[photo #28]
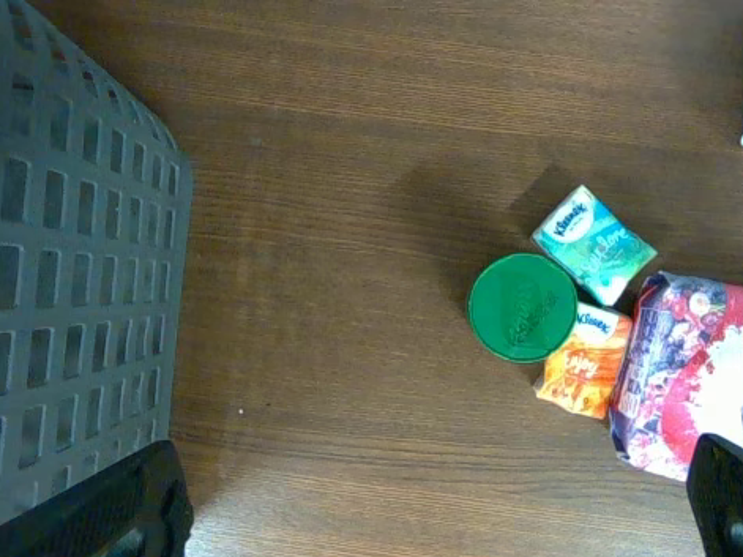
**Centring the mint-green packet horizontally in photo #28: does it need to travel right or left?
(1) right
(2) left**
2

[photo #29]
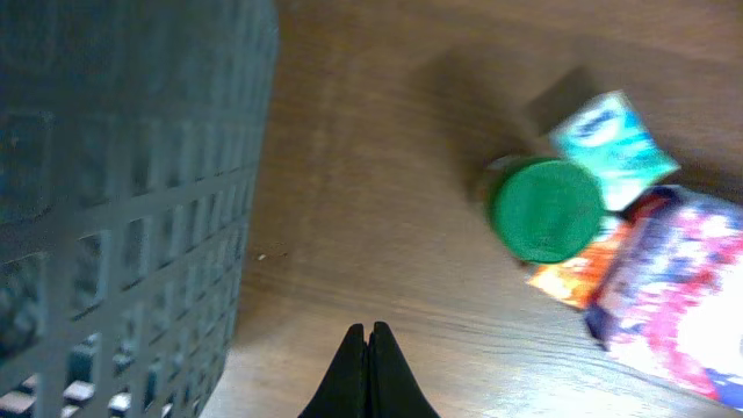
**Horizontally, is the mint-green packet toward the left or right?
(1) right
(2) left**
1

